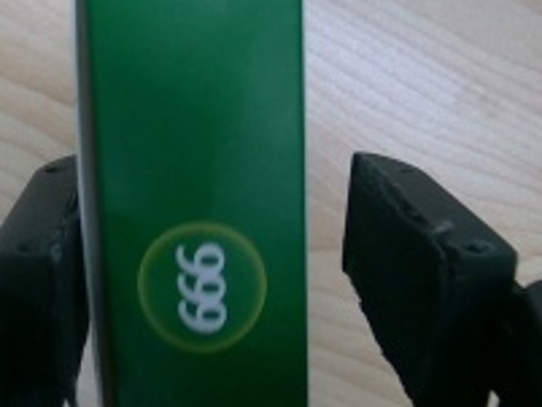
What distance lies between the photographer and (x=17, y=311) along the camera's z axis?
71 mm

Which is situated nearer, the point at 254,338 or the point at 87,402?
the point at 254,338

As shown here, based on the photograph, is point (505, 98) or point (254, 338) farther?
point (505, 98)

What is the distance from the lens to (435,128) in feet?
0.739

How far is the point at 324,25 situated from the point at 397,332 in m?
0.145

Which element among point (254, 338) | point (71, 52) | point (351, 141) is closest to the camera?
point (254, 338)

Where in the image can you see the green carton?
[200, 179]

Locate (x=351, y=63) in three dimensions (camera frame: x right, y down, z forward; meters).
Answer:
(0.028, -0.051, 0.216)

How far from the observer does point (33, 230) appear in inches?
2.92

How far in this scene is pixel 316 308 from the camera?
0.231 meters

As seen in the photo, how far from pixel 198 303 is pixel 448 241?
0.110 ft

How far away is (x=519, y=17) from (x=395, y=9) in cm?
4.5

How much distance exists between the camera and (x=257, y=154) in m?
0.067

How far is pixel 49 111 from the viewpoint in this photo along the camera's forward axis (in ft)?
0.659

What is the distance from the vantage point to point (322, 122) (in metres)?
0.218

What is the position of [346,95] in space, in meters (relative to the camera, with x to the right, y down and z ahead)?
(0.027, -0.039, 0.218)

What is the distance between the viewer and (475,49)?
22.2 cm
